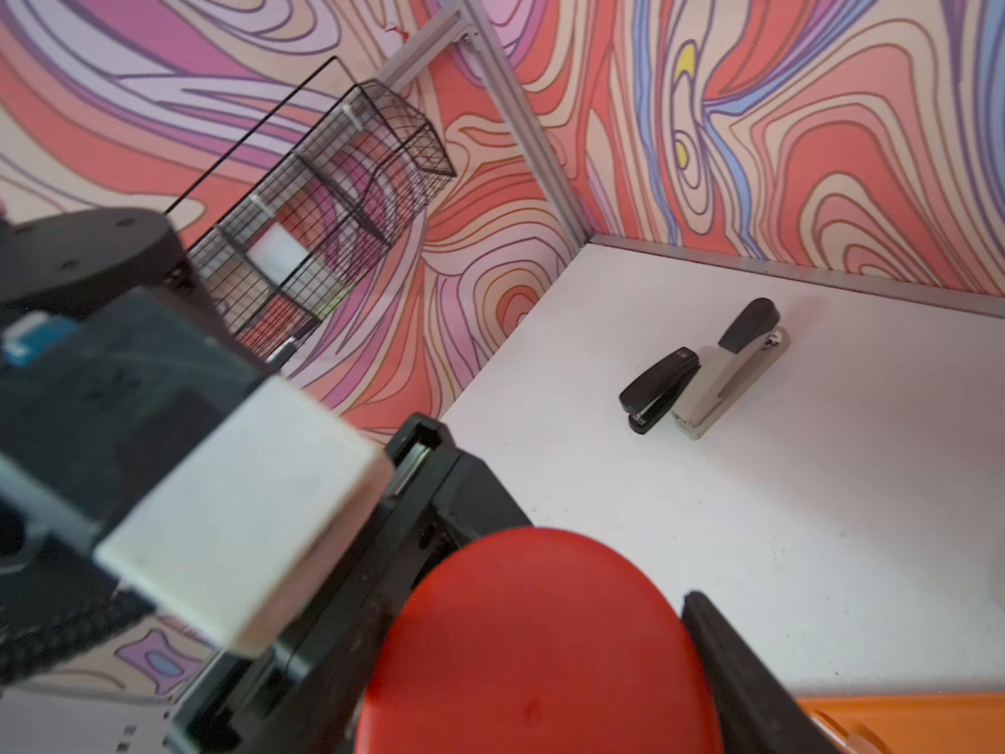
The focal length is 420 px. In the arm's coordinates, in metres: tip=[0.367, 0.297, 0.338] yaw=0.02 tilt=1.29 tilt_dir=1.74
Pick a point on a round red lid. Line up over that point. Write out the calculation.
Round red lid: pixel (535, 653)
Spot straight below the gripper: (546, 617)
Gap right in the picture ≈ 0.007 m, after correcting for the viewing angle (in raw pixels, the point is left of the landing spot)
Gap up in the picture ≈ -0.011 m
Picture right, in the arm's axes = (cos(yaw), sin(yaw)) = (cos(0.02), sin(0.02)) = (1.000, 0.020)
Picture up, in the arm's axes = (-sin(yaw), cos(yaw)) = (-0.020, 1.000)
Move = gap right · picture right + gap up · picture up = 0.007 · (1.000, 0.020) + (-0.011) · (-0.020, 1.000) = (0.007, -0.011) m
New position = tip + move = (0.367, 0.297) + (0.007, -0.011) = (0.374, 0.286) m
Distance to move = √(0.007² + (-0.011)²) = 0.013 m
Already lined up (within 0.02 m)? 0.013 < 0.02, so yes
